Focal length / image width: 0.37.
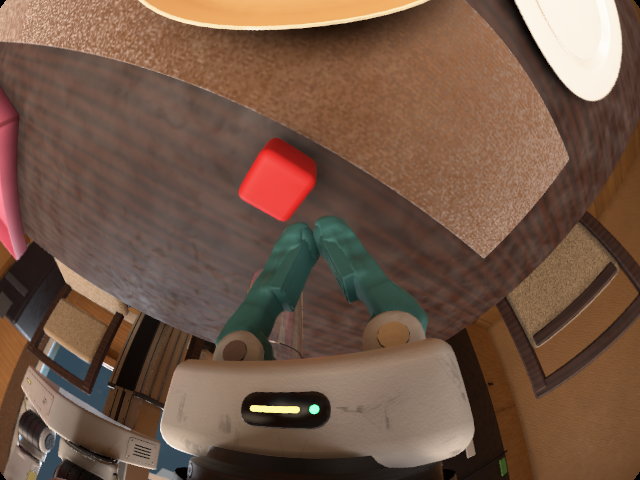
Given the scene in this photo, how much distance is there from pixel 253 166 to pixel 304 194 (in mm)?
45

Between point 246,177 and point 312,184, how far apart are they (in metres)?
0.051

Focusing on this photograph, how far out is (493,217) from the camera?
23.9 cm

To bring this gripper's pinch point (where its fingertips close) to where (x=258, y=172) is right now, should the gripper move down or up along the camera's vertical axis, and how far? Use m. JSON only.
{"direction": "up", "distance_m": 0.047}

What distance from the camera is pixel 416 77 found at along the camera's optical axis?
15.5 cm

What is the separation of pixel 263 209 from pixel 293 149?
5.7 centimetres

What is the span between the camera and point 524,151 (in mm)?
184

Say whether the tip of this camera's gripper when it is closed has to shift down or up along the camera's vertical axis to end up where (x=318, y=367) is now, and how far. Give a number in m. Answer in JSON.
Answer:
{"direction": "down", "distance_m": 0.029}

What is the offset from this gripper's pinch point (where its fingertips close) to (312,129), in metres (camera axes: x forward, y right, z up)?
(0.064, -0.005, 0.091)

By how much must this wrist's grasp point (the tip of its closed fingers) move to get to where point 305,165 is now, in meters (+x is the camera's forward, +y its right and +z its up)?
(0.057, -0.010, 0.056)

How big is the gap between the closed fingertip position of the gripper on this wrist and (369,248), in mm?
166

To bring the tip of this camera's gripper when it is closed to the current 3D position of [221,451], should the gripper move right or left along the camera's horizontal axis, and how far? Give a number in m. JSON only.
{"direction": "left", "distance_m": 0.017}

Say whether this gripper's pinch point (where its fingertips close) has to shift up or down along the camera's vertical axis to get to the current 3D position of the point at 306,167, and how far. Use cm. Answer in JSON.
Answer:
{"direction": "up", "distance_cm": 5.4}

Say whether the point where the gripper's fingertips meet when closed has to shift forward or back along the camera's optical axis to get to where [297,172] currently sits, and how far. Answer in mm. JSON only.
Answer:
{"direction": "forward", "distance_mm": 46}

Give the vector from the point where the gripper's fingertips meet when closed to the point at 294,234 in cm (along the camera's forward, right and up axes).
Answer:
(-1.5, -1.0, 0.0)

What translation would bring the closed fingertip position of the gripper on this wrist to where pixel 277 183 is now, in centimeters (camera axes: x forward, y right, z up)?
(5.0, -3.0, 4.0)

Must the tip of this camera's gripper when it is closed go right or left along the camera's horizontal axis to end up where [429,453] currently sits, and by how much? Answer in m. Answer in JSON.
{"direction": "right", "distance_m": 0.020}

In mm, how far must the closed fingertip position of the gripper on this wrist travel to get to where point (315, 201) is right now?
121

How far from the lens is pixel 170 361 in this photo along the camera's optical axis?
22.04 inches

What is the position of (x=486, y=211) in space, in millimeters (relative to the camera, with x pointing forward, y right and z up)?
(234, 198, 34)
